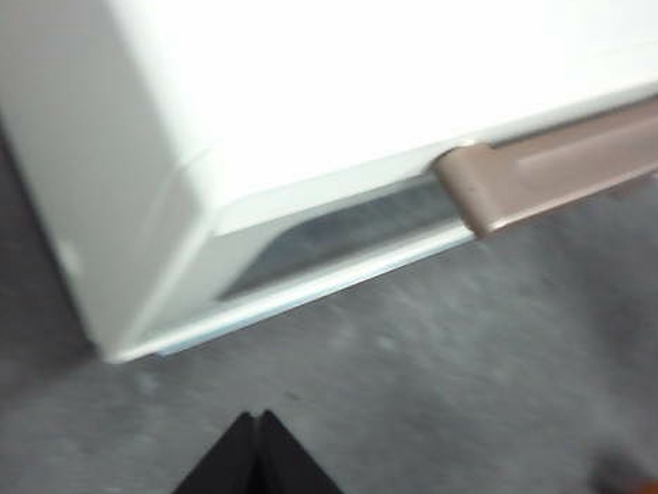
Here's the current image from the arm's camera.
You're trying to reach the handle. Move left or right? right
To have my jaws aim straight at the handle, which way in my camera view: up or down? up
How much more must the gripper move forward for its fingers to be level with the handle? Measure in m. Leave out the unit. 0.080
